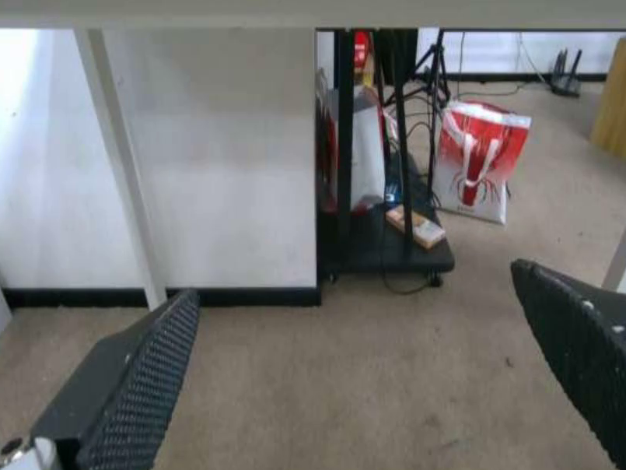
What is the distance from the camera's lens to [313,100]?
85.1cm

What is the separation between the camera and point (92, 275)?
105.0cm

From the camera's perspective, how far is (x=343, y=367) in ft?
2.985

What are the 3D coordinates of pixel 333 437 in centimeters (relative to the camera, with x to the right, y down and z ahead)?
(4.5, 31.9, 77.8)

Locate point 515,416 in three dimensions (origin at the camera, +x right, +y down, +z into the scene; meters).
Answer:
(0.444, 0.299, 0.804)

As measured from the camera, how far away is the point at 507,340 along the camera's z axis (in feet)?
3.160

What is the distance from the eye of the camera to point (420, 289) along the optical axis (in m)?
1.110

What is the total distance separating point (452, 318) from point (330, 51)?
28.64 inches

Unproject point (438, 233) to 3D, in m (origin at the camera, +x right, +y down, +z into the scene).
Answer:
(0.386, -0.003, 1.152)

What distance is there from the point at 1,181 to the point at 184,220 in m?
0.445

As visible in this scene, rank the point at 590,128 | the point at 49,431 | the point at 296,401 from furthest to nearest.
the point at 590,128, the point at 296,401, the point at 49,431

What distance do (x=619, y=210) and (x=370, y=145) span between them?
1.076m

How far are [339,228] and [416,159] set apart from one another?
732 mm

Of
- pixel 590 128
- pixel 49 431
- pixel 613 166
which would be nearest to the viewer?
pixel 49 431

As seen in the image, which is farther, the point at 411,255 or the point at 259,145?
the point at 411,255

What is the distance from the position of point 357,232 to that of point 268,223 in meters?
0.334

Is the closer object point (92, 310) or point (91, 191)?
point (91, 191)

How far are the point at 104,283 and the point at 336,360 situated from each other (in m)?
0.665

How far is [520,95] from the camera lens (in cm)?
254.1

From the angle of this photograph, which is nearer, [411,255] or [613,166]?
[411,255]

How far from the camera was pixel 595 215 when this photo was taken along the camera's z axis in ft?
4.633

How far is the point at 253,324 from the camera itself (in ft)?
3.348

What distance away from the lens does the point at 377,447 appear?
761mm
